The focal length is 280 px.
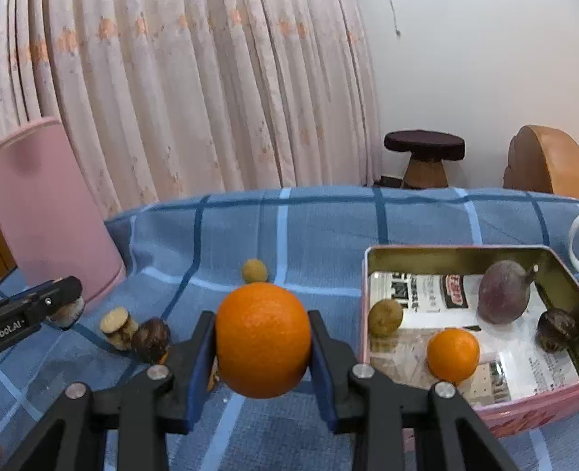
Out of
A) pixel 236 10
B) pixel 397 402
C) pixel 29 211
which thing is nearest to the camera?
pixel 397 402

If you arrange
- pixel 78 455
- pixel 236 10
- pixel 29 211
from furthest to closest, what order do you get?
pixel 236 10 → pixel 29 211 → pixel 78 455

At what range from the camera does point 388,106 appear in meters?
2.222

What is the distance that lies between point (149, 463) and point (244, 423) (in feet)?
0.417

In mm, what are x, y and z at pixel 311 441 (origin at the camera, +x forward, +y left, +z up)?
(132, -16, -120)

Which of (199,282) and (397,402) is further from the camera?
(199,282)

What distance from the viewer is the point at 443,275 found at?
9.09 inches

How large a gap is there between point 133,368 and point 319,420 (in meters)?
0.157

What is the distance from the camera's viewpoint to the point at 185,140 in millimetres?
1095

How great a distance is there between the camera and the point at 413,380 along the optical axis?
0.159m

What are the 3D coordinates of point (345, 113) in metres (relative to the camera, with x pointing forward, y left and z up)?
(1.927, -0.436, 0.905)

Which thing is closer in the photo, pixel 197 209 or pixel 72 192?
pixel 72 192

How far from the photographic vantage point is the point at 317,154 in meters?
1.738

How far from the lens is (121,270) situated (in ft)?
1.037

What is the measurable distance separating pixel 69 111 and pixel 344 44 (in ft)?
6.239

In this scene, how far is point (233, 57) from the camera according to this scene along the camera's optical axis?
110.7 centimetres

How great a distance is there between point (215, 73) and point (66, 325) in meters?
1.231

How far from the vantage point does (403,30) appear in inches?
69.16

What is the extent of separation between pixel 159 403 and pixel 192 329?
0.178 metres

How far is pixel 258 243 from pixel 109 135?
895 mm

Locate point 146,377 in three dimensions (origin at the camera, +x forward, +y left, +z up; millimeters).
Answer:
(67, 41, -42)

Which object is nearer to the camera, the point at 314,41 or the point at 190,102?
the point at 190,102

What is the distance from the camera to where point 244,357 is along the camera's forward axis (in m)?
0.089
